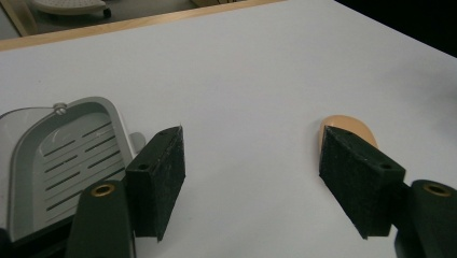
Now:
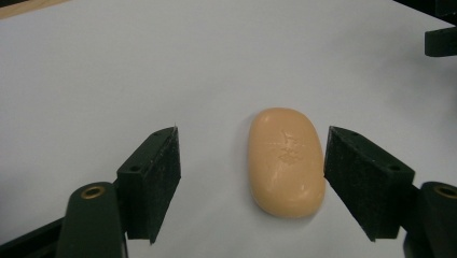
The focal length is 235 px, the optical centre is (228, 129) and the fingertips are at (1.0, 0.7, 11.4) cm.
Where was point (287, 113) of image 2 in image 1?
[349, 120]
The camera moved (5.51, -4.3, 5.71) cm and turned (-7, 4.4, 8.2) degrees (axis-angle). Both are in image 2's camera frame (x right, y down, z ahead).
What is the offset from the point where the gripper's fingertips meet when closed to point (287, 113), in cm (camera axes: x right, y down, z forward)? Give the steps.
In image 1: (349, 120)
Lens distortion: small
With the camera's turn undone = (349, 120) rotated by (7, -4.4, -8.2) degrees = (324, 76)
Disparity in x = 324 − 287 = 37 px
Pixels from centre = 324 − 228 = 96 px
Depth = (focal length × move right − pixels from centre × move ahead) / disparity = (235 × 5.51 − 96 × 5.71) / 37 = (1294.85 − 548.16) / 37 = 746.69 / 37 = 20.2 cm
Right of the camera = (x − centre x) × depth / focal length = (287 − 228) × 20.2 / 235 = 5.1 cm
Down from the camera = (y − centre y) × depth / focal length = (113 − 129) × 20.2 / 235 = -1.4 cm
From the fingertips = (right, down, depth) − fingertips = (5.1, -1.4, 20.2) − (1.0, 0.7, 11.4) = (4.1, -2.1, 8.8) cm
Between the fingers? no
